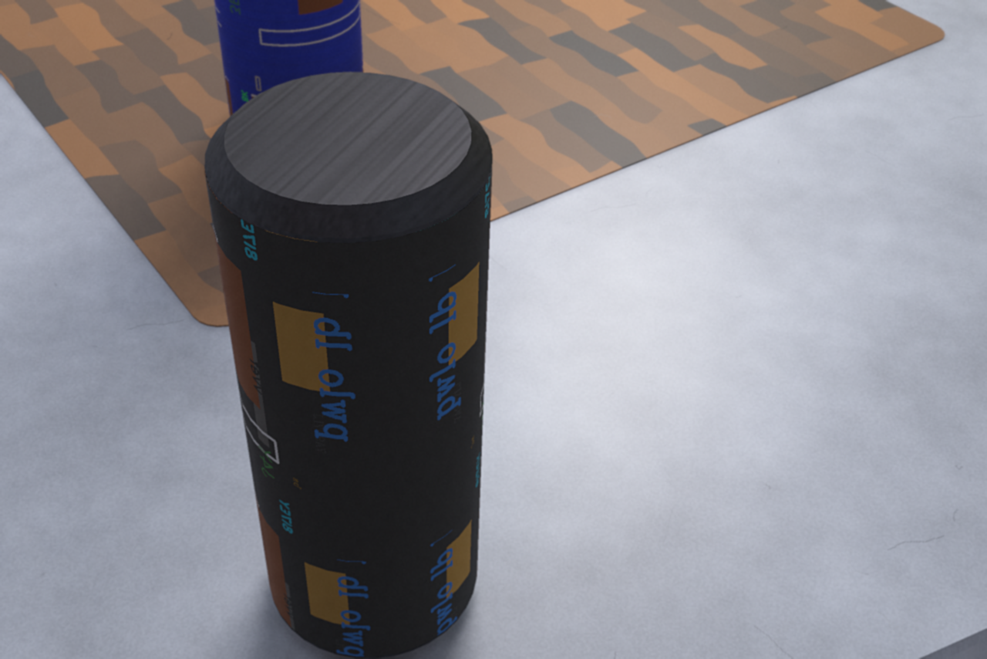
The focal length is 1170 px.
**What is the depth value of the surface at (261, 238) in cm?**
20.2 cm

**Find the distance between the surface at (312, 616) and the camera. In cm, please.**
27.5 cm

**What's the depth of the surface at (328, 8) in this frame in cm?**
41.4 cm

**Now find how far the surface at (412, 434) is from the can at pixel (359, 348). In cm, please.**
2.7 cm

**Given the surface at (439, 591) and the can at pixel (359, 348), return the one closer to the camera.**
the can at pixel (359, 348)

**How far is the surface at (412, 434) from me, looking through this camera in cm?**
23.4 cm

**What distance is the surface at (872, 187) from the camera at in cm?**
44.6 cm

